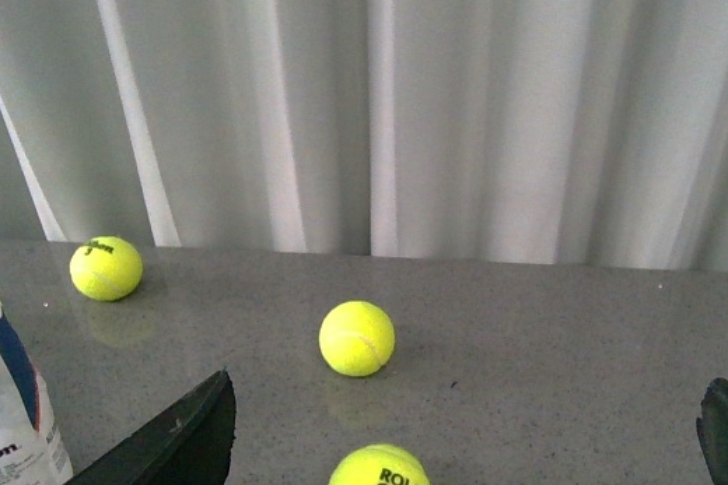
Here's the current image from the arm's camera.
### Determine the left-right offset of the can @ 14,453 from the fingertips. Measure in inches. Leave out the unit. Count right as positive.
-8.9

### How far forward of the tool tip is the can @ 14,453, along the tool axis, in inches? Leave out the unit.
5.2

